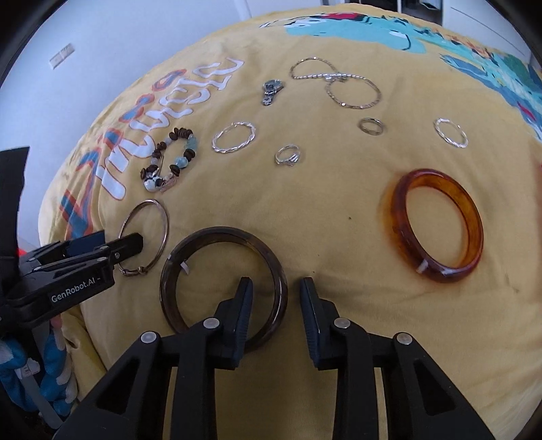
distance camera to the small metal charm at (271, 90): 192 millimeters
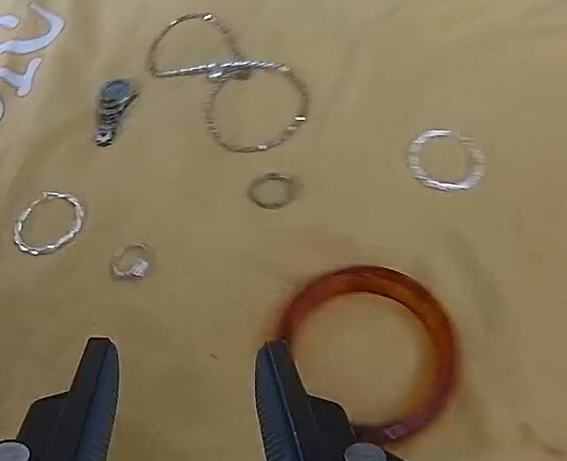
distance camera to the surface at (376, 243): 241 millimeters
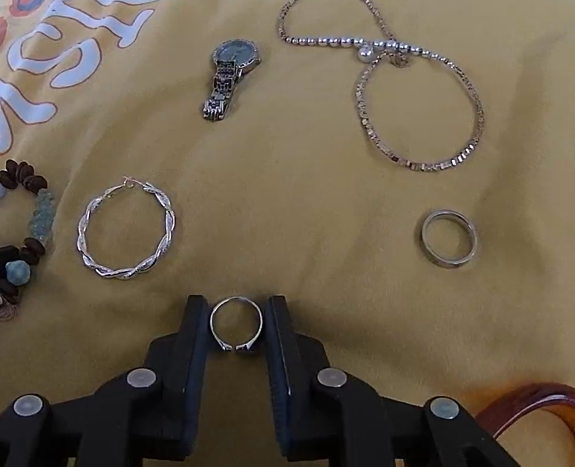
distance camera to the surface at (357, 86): 151 millimeters
